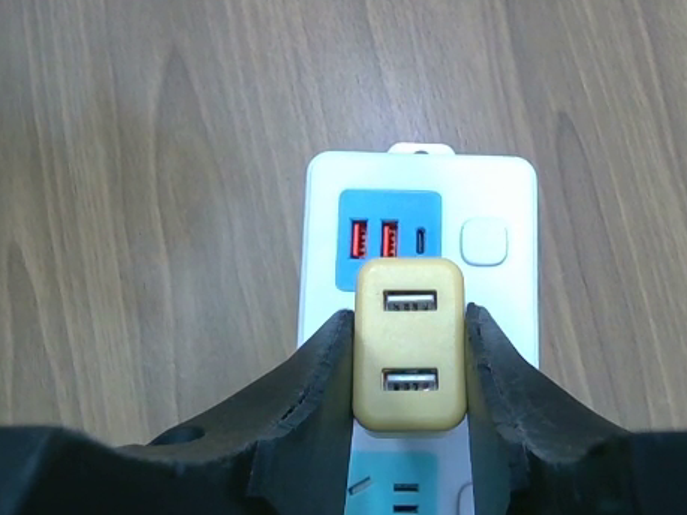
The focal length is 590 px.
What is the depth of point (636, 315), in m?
0.22
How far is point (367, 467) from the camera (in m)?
0.18
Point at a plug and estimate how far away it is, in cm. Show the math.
Position in the image: (409, 300)
Endpoints: (409, 259), (409, 430)
Apparent size = 430 - 259 = 171 px
Real size ≈ 3.8 cm
Distance = focal length × real size / apparent size = 590 × 3.8 / 171 = 13.1 cm
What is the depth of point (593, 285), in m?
0.23
